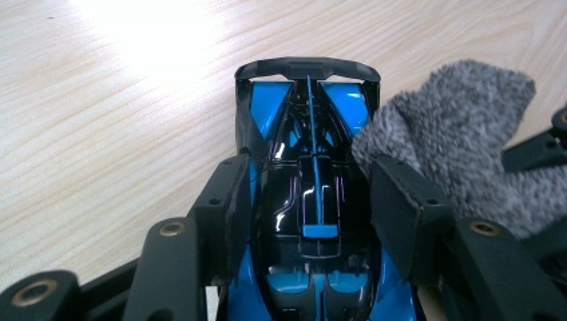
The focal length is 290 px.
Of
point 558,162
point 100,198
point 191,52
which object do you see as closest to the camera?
point 558,162

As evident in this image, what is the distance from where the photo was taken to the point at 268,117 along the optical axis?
0.380ft

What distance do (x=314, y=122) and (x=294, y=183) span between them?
0.088 feet

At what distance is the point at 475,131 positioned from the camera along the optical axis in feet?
0.304

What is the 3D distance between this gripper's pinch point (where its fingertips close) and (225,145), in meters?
0.059

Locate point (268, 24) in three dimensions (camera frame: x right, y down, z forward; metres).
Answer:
(-0.012, -0.101, 0.214)

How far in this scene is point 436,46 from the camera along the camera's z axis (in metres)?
0.209

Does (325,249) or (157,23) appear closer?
(325,249)

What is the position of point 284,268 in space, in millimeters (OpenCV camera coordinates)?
(0, 31, 84)

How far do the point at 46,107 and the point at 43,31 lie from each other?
7.6cm

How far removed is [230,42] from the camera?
0.201 m

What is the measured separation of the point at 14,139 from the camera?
0.487 ft

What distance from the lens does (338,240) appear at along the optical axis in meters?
0.084

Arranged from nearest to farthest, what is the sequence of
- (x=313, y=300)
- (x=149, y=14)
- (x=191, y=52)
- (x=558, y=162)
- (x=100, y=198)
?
(x=313, y=300), (x=558, y=162), (x=100, y=198), (x=191, y=52), (x=149, y=14)

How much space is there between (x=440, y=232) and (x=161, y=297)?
6.0 centimetres

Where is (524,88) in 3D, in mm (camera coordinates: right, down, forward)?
(77, -23, 92)

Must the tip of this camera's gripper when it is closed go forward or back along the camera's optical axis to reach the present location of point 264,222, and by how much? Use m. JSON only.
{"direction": "back", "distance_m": 0.025}

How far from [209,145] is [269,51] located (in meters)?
0.085

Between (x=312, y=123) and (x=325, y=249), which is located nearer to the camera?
(x=325, y=249)

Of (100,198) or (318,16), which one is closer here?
(100,198)

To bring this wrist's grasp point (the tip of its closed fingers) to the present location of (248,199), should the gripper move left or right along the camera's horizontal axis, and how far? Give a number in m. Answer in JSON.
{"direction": "left", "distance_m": 0.020}

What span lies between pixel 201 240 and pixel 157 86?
13.7 centimetres

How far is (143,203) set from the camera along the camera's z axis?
133 millimetres

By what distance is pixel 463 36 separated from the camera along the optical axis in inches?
8.56

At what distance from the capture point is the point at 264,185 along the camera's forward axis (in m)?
0.094

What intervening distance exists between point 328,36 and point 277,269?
177 mm

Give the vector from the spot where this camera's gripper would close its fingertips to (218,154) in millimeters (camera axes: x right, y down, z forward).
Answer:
(-43, -11, 36)
